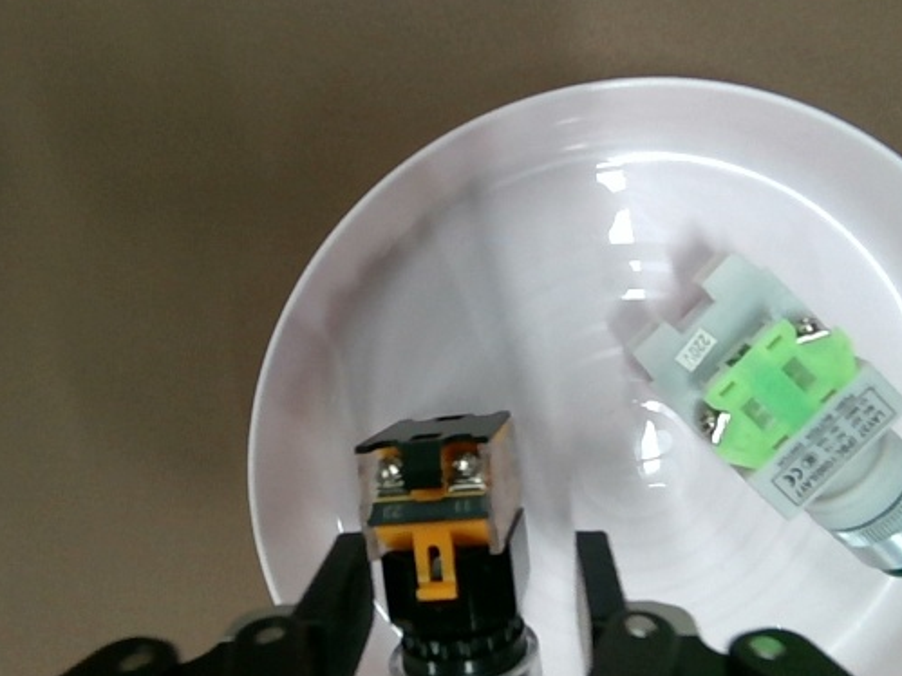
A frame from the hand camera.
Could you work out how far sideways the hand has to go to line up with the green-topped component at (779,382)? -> Right: 2.6 inches.
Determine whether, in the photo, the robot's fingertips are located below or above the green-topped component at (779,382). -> Below.
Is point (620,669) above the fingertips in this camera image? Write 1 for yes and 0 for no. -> 0.
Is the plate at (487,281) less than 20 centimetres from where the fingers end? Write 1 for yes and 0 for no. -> 1
